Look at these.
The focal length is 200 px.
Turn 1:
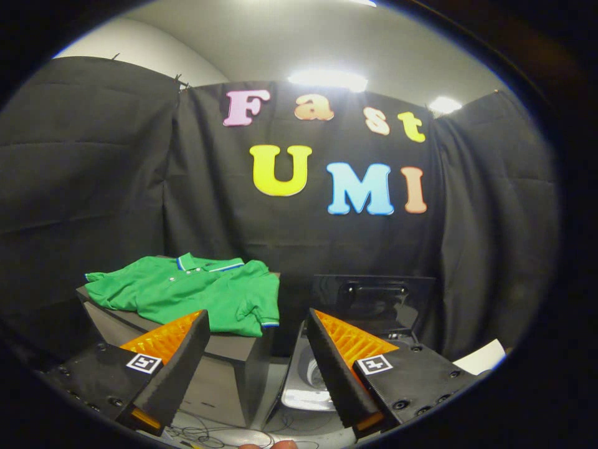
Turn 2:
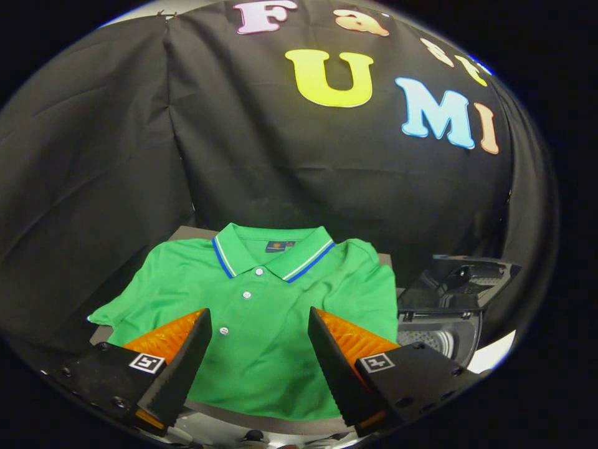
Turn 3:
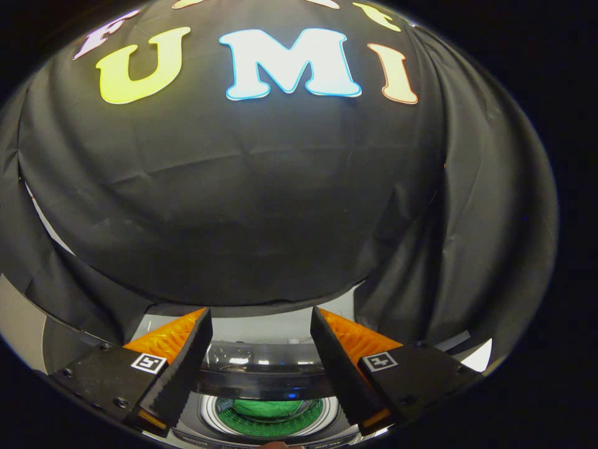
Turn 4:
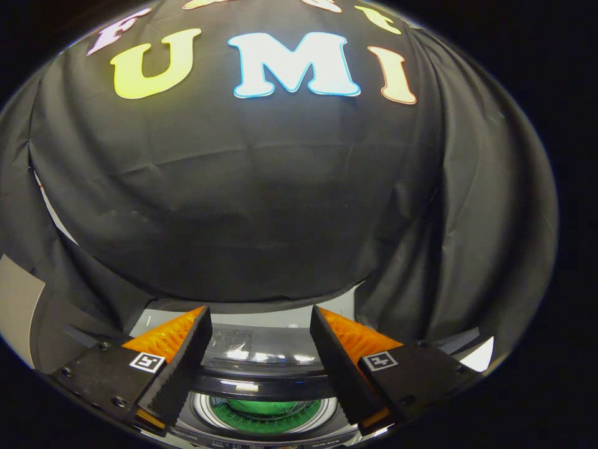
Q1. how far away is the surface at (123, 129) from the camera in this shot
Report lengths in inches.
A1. 14.6

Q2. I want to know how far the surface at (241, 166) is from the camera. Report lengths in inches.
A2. 22.5

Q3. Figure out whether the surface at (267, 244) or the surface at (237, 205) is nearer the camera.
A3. surface at (237, 205)

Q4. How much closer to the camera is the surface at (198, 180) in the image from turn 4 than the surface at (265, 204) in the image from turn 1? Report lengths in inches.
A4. 18.1

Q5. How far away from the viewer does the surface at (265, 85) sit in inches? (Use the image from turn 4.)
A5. 16.5

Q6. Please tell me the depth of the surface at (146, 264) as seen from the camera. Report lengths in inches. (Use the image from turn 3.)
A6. 26.6

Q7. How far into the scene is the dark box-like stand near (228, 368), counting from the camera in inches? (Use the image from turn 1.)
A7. 6.6

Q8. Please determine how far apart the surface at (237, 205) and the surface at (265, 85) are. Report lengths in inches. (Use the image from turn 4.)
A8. 17.9

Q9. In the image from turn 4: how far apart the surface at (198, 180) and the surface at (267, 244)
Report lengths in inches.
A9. 15.0

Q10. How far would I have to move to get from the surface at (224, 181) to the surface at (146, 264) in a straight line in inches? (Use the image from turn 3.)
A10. 22.5

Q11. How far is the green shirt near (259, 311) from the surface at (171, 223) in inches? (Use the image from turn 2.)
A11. 28.1

